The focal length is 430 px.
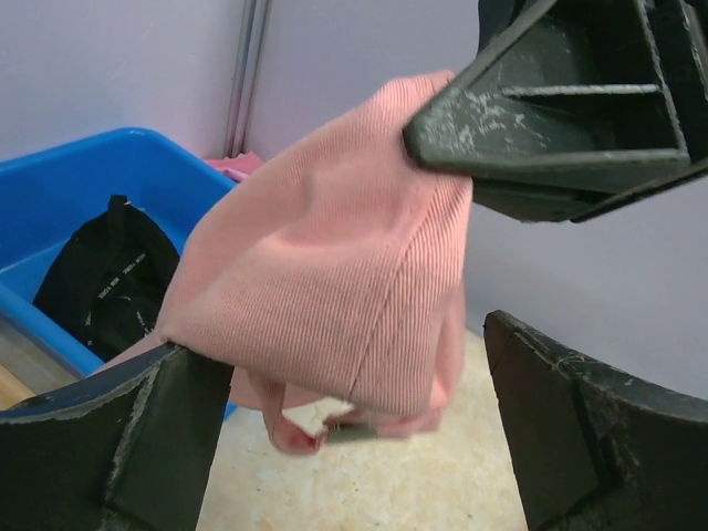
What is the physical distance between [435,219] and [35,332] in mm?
406

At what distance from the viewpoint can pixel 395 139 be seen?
0.101m

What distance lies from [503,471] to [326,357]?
0.562 m

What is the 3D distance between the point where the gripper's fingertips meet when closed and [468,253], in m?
0.612

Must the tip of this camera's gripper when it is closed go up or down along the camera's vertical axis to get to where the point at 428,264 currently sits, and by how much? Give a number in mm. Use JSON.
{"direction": "up", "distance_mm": 19}

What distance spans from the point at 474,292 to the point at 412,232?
27.38 inches

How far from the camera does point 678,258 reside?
58.4 cm

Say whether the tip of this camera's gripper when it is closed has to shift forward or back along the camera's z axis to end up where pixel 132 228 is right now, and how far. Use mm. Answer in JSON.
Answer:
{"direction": "forward", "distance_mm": 387}

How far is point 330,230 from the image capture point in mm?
106

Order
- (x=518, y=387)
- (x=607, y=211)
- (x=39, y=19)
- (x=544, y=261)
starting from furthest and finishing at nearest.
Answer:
(x=544, y=261), (x=39, y=19), (x=607, y=211), (x=518, y=387)

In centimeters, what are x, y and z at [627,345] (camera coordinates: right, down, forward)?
(42.8, 12.7, 68.3)

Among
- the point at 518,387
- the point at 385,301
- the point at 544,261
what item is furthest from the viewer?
the point at 544,261

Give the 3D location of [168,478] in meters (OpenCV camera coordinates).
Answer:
(-0.043, 0.048, 0.096)

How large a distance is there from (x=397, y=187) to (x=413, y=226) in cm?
1.0

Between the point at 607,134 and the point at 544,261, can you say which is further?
the point at 544,261

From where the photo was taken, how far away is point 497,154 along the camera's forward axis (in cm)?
10.7

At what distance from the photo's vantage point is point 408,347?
3.72 inches

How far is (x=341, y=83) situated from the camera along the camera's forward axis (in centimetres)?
68.5

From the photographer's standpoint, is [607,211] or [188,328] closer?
[188,328]

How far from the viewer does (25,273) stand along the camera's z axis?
53.4 centimetres

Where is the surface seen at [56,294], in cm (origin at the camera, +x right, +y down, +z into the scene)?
(-31.5, 3.0, 44.4)

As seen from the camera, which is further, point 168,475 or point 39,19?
point 39,19

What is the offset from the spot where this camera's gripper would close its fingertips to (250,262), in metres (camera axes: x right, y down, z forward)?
(-0.028, -0.020, -0.043)

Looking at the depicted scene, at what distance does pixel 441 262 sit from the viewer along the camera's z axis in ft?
0.319

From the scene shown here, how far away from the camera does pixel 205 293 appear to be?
11.0 centimetres

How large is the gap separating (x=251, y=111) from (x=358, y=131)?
760mm

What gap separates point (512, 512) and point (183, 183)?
62.1 cm
